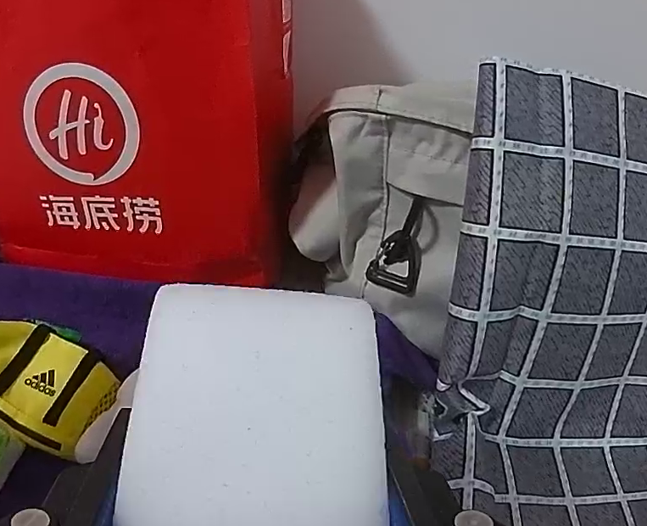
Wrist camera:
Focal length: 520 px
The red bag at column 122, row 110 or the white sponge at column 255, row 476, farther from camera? red bag
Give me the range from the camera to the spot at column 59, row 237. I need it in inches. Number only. 13.8
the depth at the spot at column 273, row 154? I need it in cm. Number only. 33.6
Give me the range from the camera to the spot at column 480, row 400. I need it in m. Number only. 0.279
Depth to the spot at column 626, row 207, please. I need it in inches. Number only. 9.8
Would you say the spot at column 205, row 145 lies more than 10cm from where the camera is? yes
